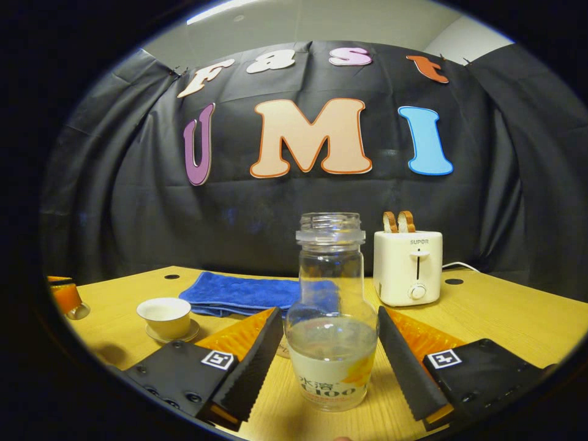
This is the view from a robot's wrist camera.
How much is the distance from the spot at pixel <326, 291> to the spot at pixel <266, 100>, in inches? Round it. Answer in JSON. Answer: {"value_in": 29}
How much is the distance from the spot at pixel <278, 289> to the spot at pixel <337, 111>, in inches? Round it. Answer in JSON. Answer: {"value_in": 24}
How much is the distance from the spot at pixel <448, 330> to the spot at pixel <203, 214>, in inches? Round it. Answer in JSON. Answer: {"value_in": 30}
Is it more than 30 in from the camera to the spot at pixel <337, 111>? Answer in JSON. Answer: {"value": false}
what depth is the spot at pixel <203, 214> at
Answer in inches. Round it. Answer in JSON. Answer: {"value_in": 25}
